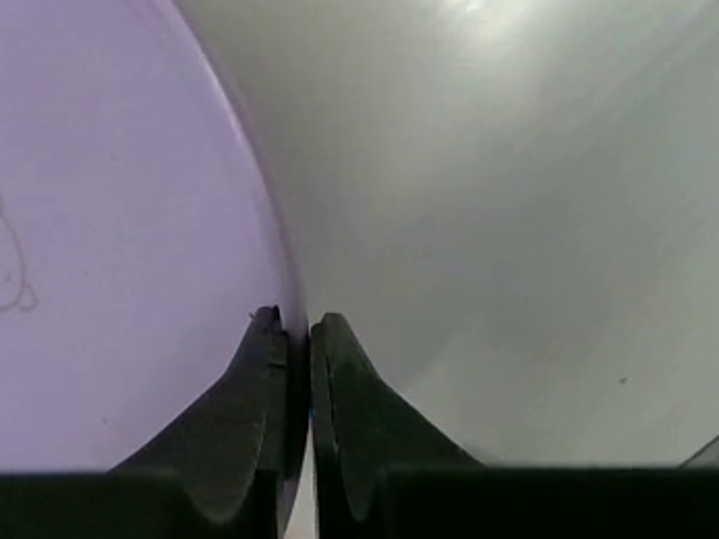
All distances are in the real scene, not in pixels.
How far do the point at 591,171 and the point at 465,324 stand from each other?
0.064 metres

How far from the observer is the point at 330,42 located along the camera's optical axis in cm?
25.1

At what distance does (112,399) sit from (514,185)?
0.454ft

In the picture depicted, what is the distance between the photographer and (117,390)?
0.572 feet

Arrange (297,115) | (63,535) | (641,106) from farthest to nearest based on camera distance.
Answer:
1. (297,115)
2. (641,106)
3. (63,535)

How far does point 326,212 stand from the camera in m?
0.270

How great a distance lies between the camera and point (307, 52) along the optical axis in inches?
9.98

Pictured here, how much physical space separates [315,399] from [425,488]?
69 millimetres

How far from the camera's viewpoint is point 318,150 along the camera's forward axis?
263 mm

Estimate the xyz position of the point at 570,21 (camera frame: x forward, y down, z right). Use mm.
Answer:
(235, -72, 61)

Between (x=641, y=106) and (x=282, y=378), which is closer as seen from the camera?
(x=282, y=378)

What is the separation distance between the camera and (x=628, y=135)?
0.242 meters

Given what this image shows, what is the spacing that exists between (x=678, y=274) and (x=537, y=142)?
0.059m

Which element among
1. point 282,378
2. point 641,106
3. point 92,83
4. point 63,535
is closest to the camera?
point 63,535

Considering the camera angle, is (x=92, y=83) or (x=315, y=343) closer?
(x=315, y=343)

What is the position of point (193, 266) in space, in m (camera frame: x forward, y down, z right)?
(0.156, -0.001, -0.032)

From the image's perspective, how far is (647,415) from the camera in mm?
270

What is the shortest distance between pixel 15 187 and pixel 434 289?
0.469ft

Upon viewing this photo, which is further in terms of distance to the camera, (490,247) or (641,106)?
(490,247)

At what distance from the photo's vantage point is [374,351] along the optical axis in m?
0.282

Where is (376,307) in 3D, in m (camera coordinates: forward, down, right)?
(0.276, 0.012, 0.005)

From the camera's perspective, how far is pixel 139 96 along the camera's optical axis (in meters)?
0.147

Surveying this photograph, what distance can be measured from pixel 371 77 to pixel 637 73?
7.8 cm
